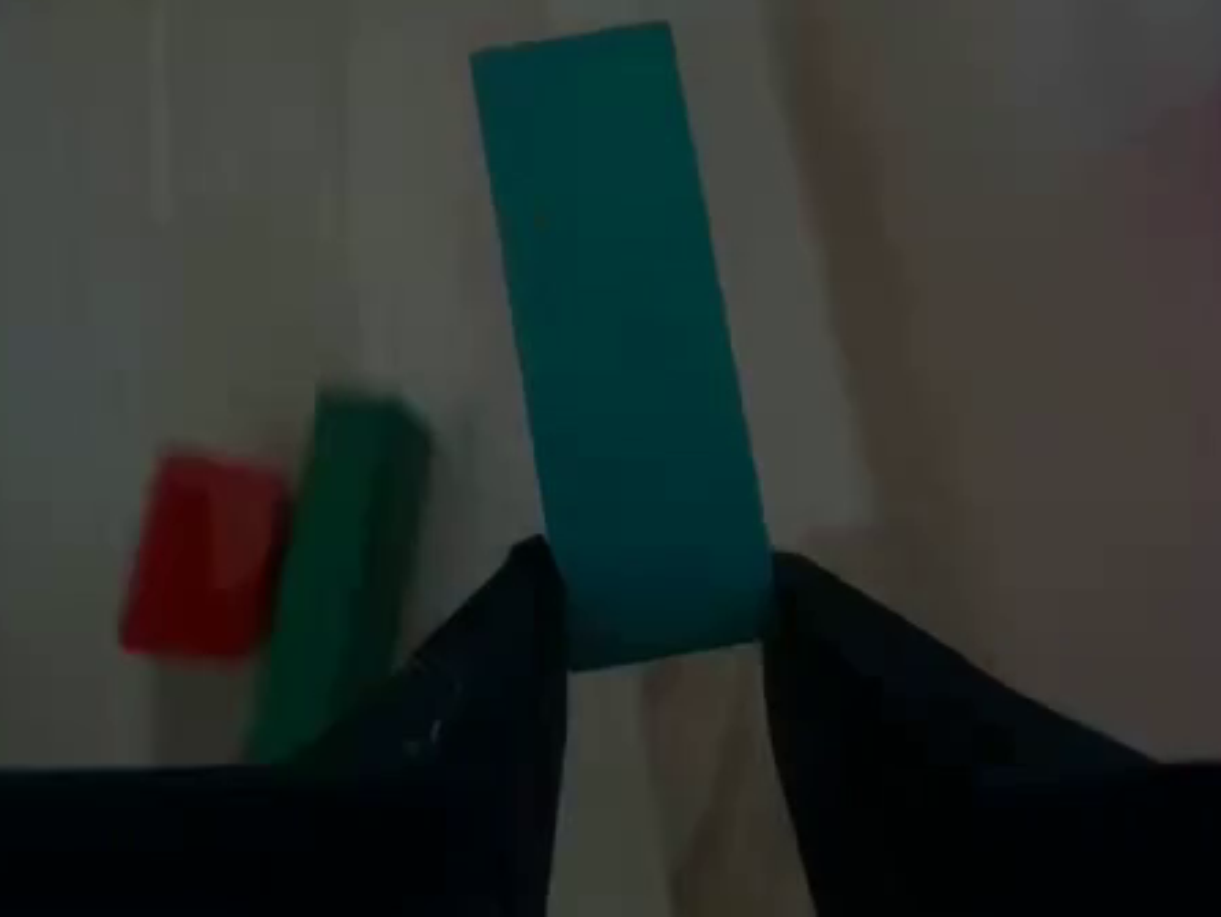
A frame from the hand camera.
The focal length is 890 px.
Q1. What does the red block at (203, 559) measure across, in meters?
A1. About 0.022 m, judging by the image.

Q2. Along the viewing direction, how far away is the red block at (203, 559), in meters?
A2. Maybe 0.139 m.

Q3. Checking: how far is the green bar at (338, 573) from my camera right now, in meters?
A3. Maybe 0.143 m.

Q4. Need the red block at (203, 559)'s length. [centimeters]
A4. About 3.3 cm, I think.

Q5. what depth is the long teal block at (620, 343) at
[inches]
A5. I'd say 3.9 in.

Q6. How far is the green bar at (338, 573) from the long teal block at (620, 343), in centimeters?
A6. I'd say 7.0 cm.

